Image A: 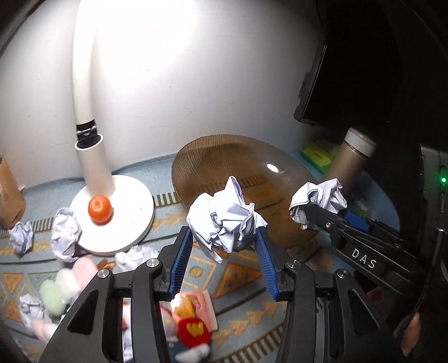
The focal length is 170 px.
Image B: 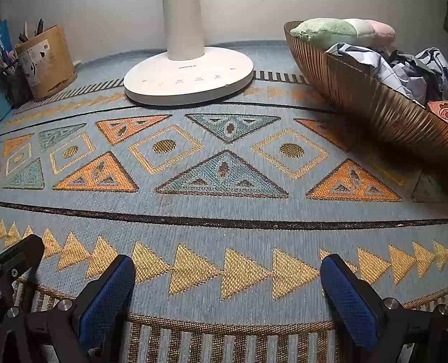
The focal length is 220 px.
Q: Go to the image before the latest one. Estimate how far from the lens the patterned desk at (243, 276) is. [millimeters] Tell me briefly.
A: 219 mm, roughly.
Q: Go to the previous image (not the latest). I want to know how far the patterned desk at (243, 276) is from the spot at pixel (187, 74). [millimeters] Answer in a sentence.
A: It's about 334 mm.
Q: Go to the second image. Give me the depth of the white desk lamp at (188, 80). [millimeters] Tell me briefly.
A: Depth: 209 mm.
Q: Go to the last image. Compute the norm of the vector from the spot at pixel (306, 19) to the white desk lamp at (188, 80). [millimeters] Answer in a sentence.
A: The distance is about 222 mm.
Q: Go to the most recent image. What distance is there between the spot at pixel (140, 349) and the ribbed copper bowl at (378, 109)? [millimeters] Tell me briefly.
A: About 202 mm, straight-line.
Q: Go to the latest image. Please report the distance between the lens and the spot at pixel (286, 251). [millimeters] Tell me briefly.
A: Roughly 114 mm from the viewpoint.
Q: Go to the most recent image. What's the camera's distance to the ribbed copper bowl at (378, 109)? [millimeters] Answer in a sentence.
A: I'd say 118 mm.
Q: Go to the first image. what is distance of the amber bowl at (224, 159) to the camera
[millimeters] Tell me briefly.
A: 373 mm from the camera.
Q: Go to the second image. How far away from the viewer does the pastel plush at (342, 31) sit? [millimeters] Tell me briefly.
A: Depth: 114 mm.
